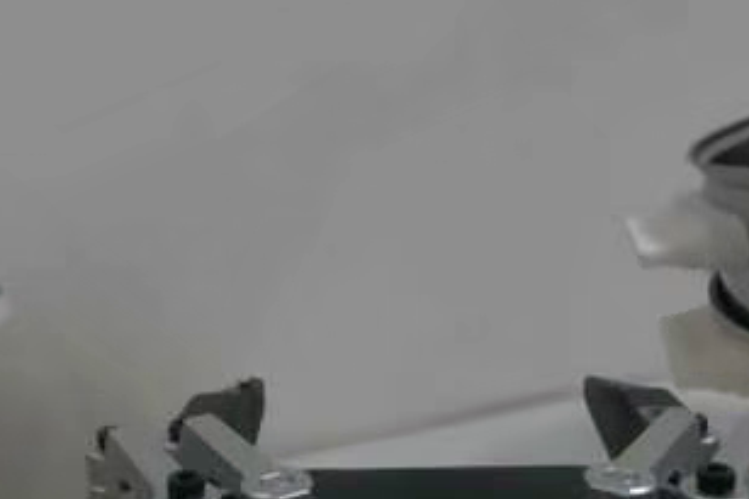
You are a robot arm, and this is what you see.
<question>Could you tell me the width of the smooth cream plastic handle near (686,234)?
a: 5.1 cm b: 2.0 cm c: 3.2 cm d: 1.2 cm</question>
<answer>a</answer>
<question>Quick one: depth of the smooth cream plastic handle near (686,234)?
a: 19.4 cm b: 10.8 cm c: 34.7 cm</question>
<answer>c</answer>
